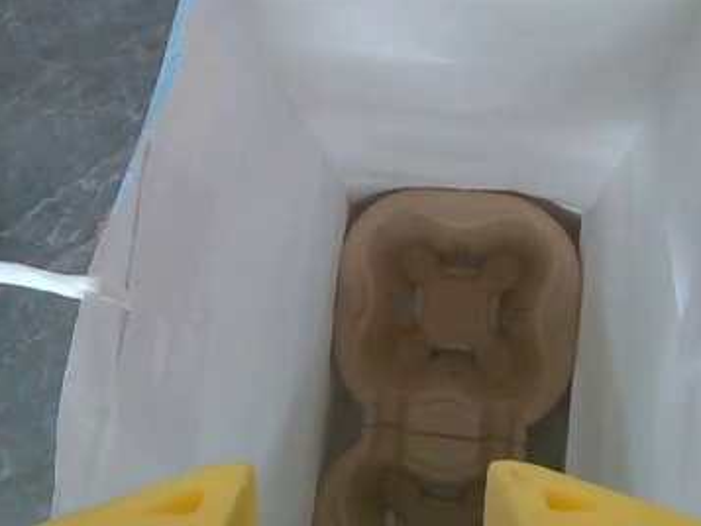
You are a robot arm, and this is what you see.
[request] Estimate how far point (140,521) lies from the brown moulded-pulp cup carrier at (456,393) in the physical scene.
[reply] Just about 26.9 centimetres.
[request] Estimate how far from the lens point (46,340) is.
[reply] The depth is 43.0 centimetres.
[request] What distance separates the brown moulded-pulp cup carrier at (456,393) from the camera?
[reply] 33.6 centimetres from the camera.
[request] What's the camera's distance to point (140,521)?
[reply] Roughly 7.7 centimetres from the viewpoint.
